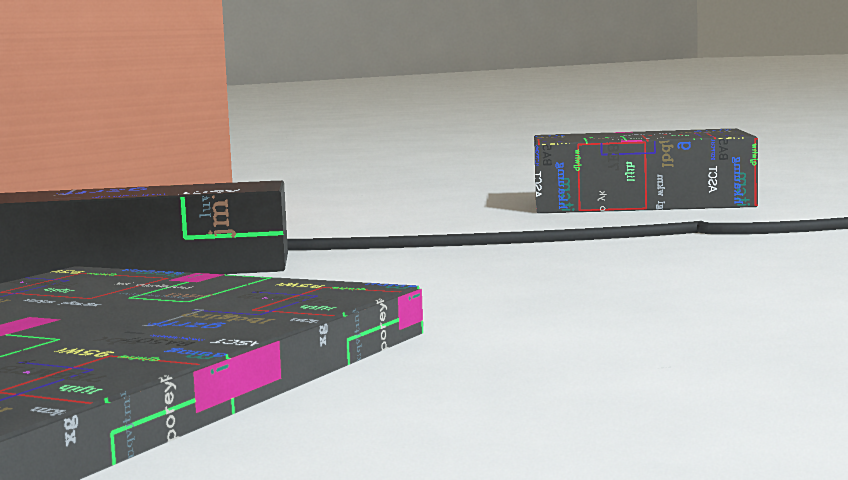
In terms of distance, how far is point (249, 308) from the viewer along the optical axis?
0.42 m

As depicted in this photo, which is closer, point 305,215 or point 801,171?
point 305,215

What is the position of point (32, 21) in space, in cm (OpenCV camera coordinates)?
(-21.6, -12.0, 75.3)

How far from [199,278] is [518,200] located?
368 mm

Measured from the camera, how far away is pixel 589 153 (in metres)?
0.75

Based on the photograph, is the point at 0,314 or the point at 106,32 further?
the point at 106,32

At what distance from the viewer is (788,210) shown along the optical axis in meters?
0.73

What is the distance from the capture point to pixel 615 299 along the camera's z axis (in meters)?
0.50

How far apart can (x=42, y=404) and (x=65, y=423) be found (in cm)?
1.3

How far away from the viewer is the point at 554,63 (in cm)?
504.0

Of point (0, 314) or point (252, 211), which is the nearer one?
point (0, 314)

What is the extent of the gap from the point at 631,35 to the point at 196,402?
16.909 ft

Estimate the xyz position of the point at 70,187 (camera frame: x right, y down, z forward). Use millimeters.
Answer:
(-202, -30, 779)

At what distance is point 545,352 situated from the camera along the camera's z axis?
0.42 metres

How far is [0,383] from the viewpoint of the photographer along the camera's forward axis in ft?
1.10

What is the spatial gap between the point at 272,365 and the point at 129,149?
46.2 cm

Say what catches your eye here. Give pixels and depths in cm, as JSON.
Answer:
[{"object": "box", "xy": [646, 170], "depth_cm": 74.7}]

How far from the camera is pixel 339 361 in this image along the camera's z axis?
1.334 feet
